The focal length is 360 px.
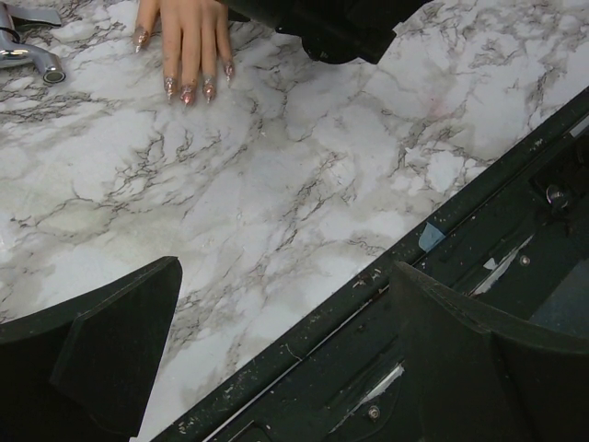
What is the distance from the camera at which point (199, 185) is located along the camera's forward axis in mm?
349

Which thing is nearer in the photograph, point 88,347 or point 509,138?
point 88,347

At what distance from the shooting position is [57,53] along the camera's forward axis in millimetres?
351

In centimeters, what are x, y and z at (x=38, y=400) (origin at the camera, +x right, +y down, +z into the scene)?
(-5.1, 3.4, 7.0)

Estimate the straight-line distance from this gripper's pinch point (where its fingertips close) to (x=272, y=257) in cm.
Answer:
19.9

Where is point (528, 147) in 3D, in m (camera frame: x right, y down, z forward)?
(0.294, -0.098, 0.452)

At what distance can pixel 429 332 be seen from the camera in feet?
0.333

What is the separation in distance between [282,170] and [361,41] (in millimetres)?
148

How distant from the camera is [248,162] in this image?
14.40 inches

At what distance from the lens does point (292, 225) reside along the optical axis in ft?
1.179

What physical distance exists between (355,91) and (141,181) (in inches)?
10.03

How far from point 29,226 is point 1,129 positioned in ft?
0.314

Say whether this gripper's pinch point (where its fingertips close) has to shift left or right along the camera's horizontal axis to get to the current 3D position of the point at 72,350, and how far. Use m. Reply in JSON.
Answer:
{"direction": "left", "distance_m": 0.044}

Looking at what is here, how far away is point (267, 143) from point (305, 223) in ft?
0.305

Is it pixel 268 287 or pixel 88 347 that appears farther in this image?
pixel 268 287

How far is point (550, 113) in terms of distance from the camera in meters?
0.473

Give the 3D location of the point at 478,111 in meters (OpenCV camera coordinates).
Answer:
(0.227, -0.142, 0.447)

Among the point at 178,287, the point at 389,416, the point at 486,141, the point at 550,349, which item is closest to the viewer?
the point at 550,349

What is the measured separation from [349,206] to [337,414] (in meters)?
0.199

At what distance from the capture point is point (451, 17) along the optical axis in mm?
478

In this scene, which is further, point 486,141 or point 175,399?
point 486,141

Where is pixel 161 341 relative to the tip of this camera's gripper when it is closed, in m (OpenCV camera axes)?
(-0.043, 0.023, -0.019)

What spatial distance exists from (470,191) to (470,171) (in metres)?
0.025

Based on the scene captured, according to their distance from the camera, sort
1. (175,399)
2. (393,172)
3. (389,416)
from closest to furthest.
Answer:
(175,399) < (389,416) < (393,172)

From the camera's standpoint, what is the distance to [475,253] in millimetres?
397

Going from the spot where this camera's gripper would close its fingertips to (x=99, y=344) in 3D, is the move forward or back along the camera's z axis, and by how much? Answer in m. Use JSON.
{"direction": "back", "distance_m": 0.059}

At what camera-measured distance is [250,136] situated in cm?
37.3
